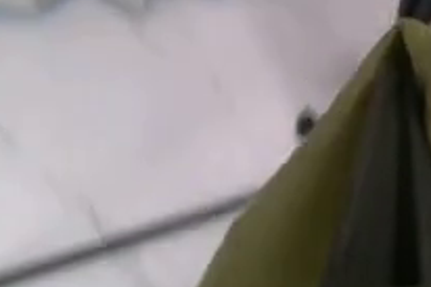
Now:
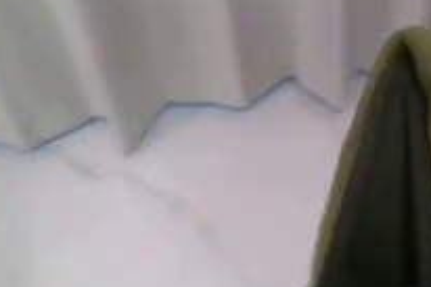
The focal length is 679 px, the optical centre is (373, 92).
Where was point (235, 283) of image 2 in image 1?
[41, 186]
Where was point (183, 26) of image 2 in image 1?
out of view
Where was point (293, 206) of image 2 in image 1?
[100, 106]
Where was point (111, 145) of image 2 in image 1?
out of view
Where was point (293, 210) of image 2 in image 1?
[100, 110]
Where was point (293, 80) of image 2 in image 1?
out of view
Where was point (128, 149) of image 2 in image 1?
out of view
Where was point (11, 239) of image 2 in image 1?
out of view
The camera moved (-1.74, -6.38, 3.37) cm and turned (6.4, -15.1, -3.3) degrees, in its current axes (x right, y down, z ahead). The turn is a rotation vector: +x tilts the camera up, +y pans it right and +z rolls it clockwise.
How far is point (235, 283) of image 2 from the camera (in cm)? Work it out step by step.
In image 1: (41, 186)
Lens distortion: small
With the camera's turn undone = (41, 186) rotated by (-6.4, 15.1, 3.3) degrees = (231, 240)
Disparity in y = 240 − 283 = -43 px
Pixels from centre = 240 − 92 = 148 px
Depth = (focal length × move down − pixels from centre × move ahead) ÷ disparity = (679 × (-6.38) − 148 × 3.37) ÷ (-43) = (-4332.02 − 498.76) ÷ (-43) = -4830.78 ÷ (-43) = 112.3 cm
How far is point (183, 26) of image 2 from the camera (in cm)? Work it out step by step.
In image 1: out of view, so can't triangulate
Depth ≈ 123.9 cm
